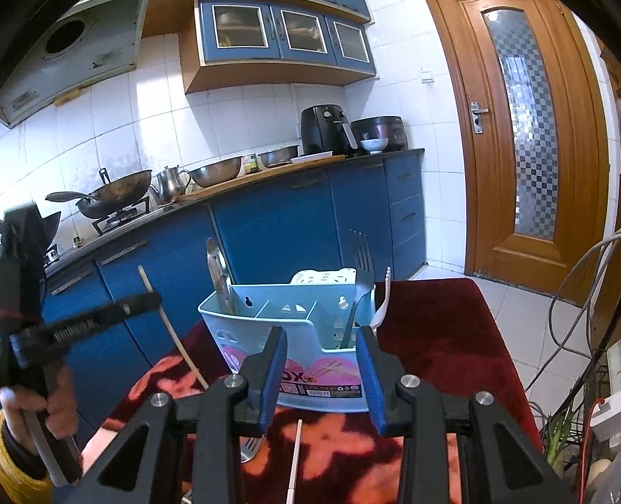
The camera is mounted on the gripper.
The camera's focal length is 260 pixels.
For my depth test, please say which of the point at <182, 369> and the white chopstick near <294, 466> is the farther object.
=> The more distant is the point at <182, 369>.
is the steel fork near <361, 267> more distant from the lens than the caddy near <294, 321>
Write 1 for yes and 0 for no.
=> 1
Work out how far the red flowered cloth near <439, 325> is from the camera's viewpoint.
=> It's roughly 13.8 inches from the lens.
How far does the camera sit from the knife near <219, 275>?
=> Maybe 11.9 inches.
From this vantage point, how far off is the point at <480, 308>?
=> Roughly 14.1 inches.
